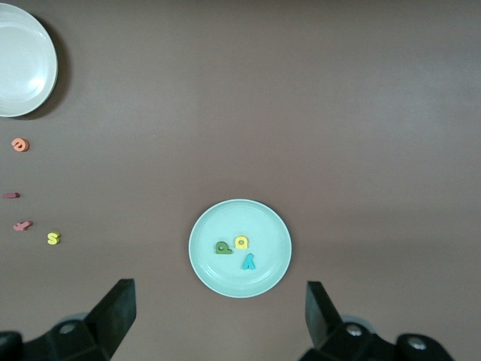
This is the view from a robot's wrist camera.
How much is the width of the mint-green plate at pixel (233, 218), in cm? Best guess: 19.9 cm.
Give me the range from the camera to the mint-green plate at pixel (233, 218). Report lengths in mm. 576 mm from the camera.
